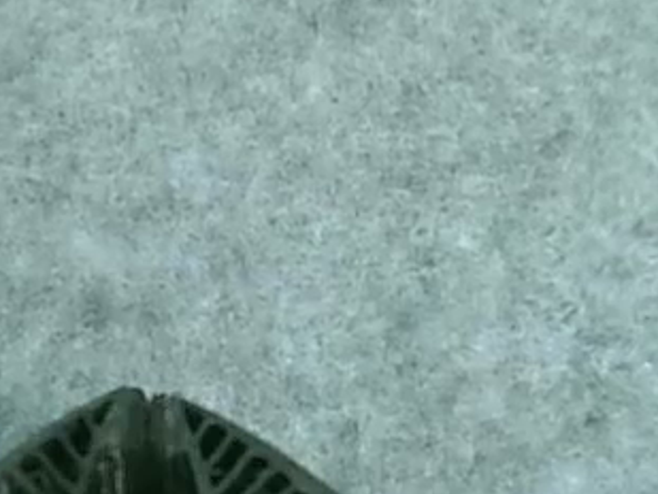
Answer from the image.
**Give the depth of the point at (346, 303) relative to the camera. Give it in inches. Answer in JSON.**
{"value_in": 7.1}

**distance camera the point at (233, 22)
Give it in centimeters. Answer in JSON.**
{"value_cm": 20.0}

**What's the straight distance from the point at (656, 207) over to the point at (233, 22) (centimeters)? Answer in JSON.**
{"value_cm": 9.2}

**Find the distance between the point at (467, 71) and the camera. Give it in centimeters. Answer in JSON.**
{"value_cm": 20.1}

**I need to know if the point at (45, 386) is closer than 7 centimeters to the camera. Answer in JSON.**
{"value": false}

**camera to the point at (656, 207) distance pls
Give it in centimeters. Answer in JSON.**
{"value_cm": 19.2}

